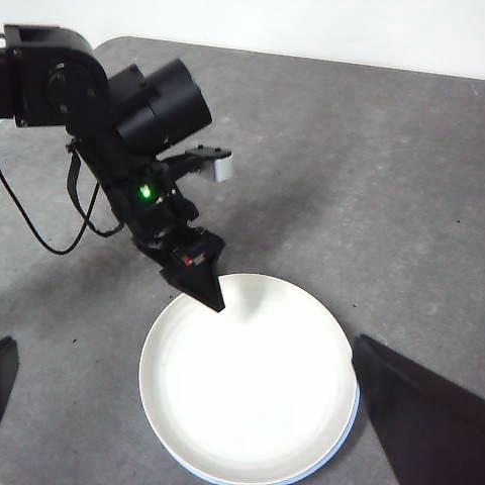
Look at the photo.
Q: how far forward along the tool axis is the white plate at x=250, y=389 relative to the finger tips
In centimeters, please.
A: 25.6 cm
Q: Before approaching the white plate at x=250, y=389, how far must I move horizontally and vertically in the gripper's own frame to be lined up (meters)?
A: right by 0.063 m, then down by 0.222 m
